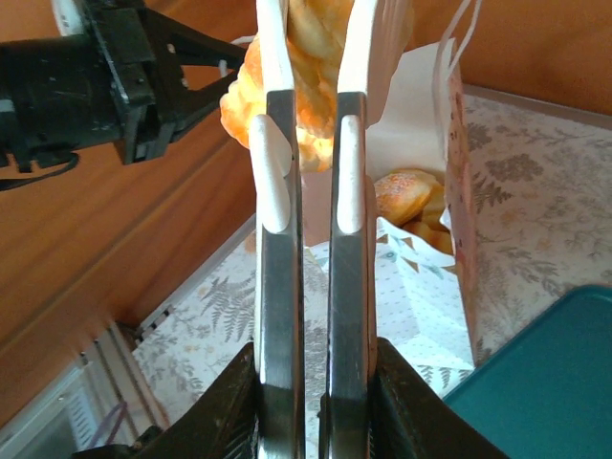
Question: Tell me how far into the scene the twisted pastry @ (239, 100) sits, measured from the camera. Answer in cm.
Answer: 15.7 cm.

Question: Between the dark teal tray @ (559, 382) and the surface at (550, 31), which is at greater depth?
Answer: The surface at (550, 31).

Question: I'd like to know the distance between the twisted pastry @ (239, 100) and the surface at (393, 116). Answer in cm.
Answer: 26.4 cm.

